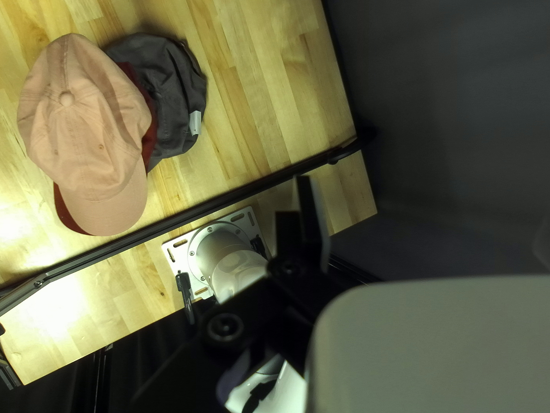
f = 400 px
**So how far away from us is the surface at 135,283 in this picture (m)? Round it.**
0.71 metres, roughly.

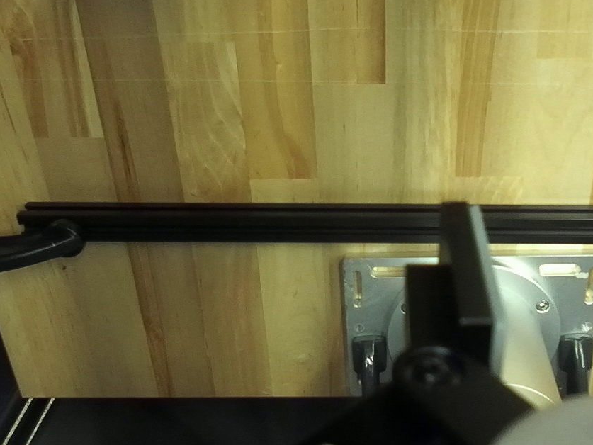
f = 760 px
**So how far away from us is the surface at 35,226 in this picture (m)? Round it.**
0.53 metres, roughly.

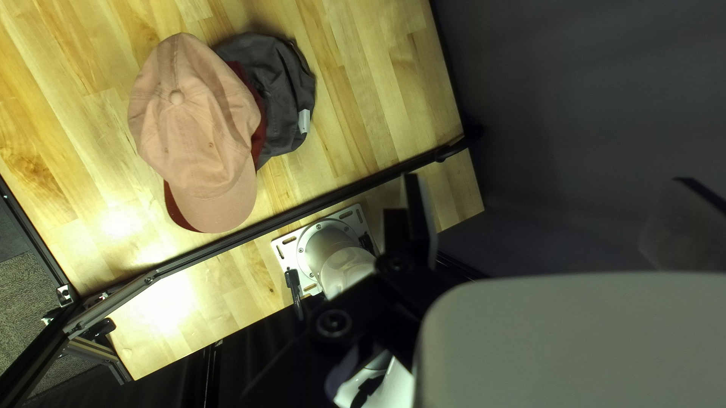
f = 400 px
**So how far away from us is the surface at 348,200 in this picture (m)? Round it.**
0.76 metres, roughly.

